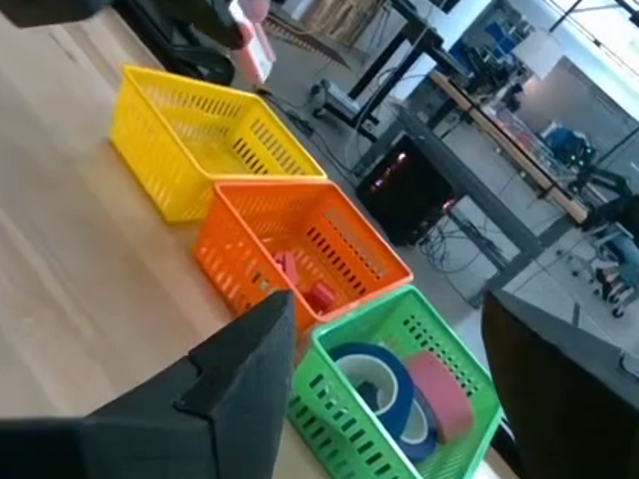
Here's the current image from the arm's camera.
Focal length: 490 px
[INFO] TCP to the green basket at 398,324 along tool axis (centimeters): 24.6
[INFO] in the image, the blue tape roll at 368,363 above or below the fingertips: below
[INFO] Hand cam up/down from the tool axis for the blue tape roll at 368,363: down
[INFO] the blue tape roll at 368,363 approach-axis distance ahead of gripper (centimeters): 16.3
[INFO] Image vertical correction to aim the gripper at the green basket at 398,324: down
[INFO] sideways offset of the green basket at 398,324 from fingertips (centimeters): right: 2.7
